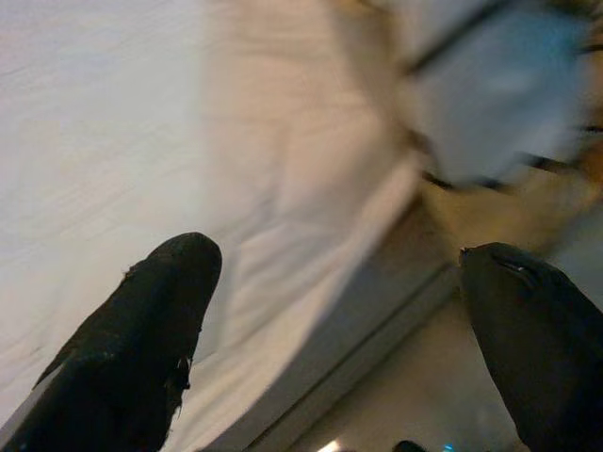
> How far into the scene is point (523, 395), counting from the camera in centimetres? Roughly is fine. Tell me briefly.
Point (523, 395) is at a depth of 7 centimetres.
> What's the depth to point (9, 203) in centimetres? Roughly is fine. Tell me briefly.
From where the picture was taken, point (9, 203) is about 33 centimetres away.
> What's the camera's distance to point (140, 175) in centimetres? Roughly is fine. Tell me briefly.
Seen from the camera, point (140, 175) lies at a depth of 32 centimetres.
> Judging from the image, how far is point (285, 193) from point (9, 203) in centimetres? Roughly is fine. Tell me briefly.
The segment joining point (285, 193) and point (9, 203) has a length of 24 centimetres.
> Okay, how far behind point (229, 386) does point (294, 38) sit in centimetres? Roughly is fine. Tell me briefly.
Point (294, 38) is more remote from the camera than point (229, 386) by 6 centimetres.
